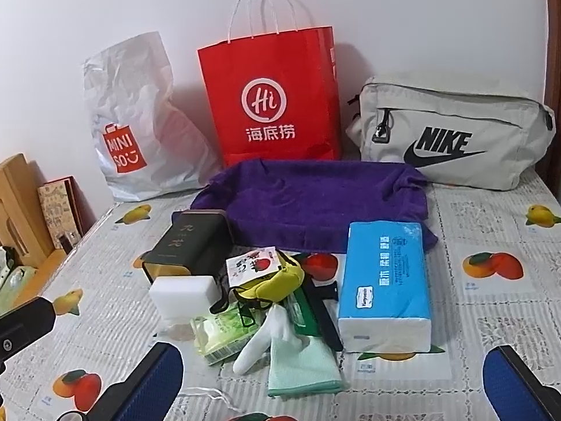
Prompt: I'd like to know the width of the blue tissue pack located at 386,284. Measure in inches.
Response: 3.5 in

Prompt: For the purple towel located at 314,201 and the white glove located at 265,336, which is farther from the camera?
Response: the purple towel

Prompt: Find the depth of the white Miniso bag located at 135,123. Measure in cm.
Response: 54.0 cm

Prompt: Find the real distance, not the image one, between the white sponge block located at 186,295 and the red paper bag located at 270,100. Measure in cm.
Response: 38.4 cm

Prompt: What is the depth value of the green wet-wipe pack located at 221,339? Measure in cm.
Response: 33.9 cm

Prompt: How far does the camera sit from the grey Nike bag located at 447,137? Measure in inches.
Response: 22.2 in

